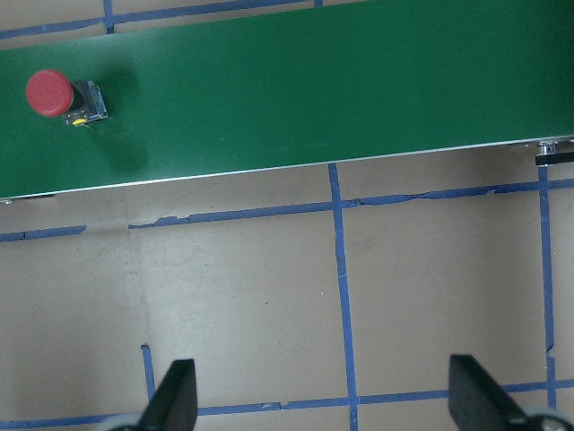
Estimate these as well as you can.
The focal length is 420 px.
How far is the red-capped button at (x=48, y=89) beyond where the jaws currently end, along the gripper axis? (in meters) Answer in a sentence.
The along-axis distance from the fingertips to the red-capped button at (x=48, y=89) works out to 0.213 m.

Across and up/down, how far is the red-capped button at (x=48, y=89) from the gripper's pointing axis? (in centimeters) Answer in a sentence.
The in-plane displacement from the gripper axis to the red-capped button at (x=48, y=89) amounts to 21.8 cm left and 14.3 cm up.

